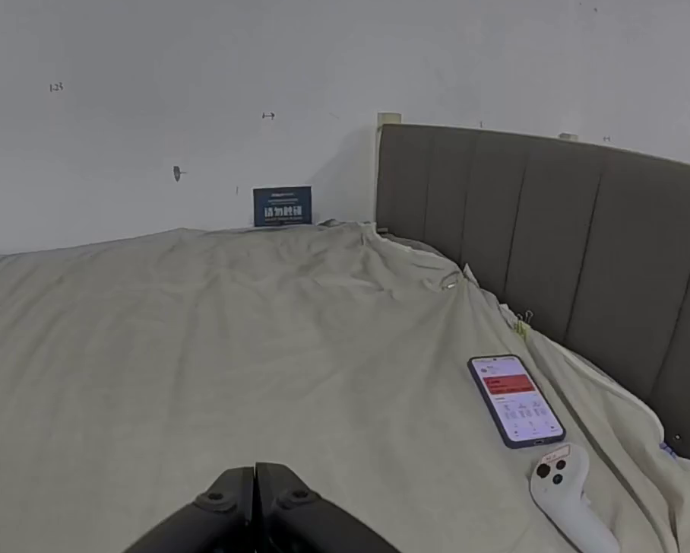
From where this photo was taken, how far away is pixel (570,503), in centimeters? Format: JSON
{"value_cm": 32.9}
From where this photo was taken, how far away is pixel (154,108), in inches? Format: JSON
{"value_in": 41.8}
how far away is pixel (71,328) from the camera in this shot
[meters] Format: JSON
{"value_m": 0.598}
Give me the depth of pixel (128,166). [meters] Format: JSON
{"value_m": 1.088}
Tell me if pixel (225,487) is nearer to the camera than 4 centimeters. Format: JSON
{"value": false}
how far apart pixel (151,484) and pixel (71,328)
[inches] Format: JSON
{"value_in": 14.7}
